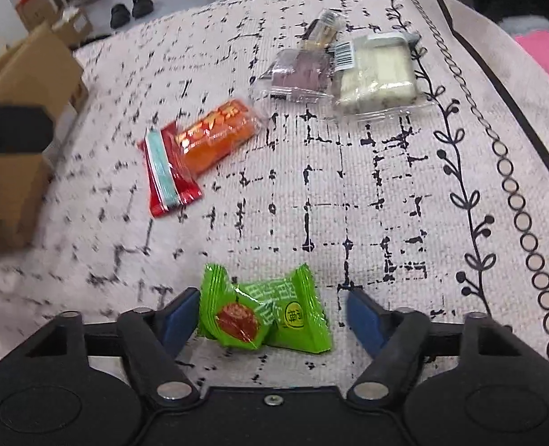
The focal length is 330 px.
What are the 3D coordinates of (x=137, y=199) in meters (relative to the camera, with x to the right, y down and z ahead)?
(-0.090, -0.015, 0.207)

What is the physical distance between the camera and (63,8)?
6.575 ft

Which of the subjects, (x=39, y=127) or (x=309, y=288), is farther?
(x=309, y=288)

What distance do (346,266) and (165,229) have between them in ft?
0.357

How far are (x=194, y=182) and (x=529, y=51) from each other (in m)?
0.238

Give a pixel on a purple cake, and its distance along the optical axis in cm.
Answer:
[300,73], 19.1 cm

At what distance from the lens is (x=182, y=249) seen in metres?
0.188

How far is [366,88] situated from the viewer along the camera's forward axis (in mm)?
181

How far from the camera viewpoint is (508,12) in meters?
0.175

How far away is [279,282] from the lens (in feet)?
0.452

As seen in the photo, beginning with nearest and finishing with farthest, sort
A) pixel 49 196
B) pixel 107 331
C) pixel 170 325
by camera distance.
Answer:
pixel 107 331 → pixel 170 325 → pixel 49 196

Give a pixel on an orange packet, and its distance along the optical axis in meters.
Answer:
(217, 136), 0.195 meters

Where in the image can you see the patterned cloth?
[376, 196]

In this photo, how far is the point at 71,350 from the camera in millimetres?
65

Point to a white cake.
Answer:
(376, 73)

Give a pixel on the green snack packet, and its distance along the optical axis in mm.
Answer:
(264, 313), 129 mm

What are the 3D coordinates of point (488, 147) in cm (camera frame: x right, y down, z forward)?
(11.9, -4.1, 15.5)

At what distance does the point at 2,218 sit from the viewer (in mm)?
178

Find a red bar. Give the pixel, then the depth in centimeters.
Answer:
[176,172], 19.8 centimeters

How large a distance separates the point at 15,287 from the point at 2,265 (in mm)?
34

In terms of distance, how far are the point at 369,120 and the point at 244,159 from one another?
82 mm

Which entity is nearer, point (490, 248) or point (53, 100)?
point (490, 248)

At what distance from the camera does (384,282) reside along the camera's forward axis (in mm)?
148
